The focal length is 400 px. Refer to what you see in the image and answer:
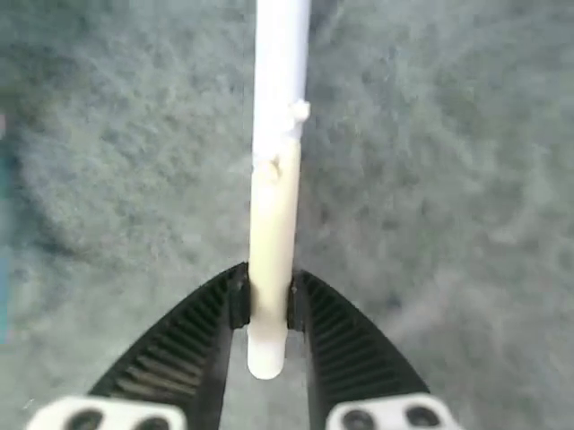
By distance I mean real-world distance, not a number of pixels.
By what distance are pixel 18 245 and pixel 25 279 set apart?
0.50 inches

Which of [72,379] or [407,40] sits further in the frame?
[72,379]

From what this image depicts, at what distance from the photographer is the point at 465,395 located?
0.16m

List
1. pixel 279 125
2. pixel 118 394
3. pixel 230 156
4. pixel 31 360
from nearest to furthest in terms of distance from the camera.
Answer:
1. pixel 118 394
2. pixel 279 125
3. pixel 230 156
4. pixel 31 360

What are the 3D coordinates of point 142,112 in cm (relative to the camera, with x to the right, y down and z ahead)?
(-4.6, -3.1, 12.1)

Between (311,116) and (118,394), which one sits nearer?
(118,394)

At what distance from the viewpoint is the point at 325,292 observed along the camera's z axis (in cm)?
11.6

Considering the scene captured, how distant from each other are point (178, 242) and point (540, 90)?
0.12 m

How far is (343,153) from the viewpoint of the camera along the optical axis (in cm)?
12.5

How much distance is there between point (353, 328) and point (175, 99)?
0.270 ft

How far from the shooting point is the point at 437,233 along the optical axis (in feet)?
0.44

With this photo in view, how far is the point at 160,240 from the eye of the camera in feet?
0.44

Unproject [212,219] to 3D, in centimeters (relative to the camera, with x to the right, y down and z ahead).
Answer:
(-2.8, 0.1, 13.3)

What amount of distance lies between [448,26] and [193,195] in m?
0.09

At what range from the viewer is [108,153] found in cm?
12.5

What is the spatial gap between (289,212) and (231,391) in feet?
0.27

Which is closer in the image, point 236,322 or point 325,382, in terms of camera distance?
point 325,382

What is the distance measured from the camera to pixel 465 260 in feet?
0.45

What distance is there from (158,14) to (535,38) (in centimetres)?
10.6

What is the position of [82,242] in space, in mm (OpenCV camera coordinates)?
(-71, 9, 135)

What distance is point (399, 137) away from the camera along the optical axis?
4.88 inches

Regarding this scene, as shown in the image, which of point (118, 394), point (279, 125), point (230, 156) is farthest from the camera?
point (230, 156)

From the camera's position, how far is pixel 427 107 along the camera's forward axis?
0.12 meters
